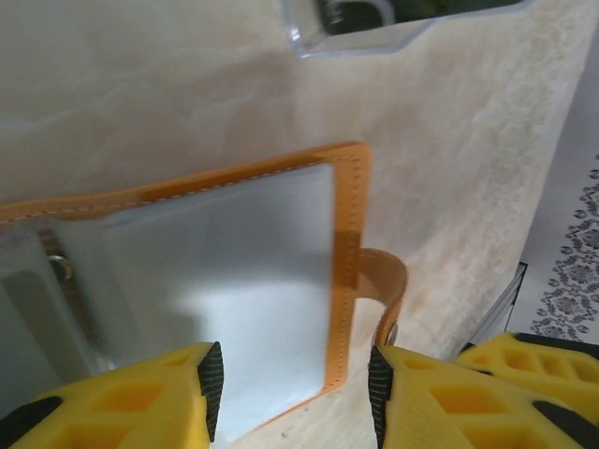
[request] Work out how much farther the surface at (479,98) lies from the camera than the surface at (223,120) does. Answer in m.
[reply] About 0.125 m
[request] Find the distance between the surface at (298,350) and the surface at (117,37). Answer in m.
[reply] About 0.120 m
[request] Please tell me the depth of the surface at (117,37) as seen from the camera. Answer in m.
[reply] About 0.076 m
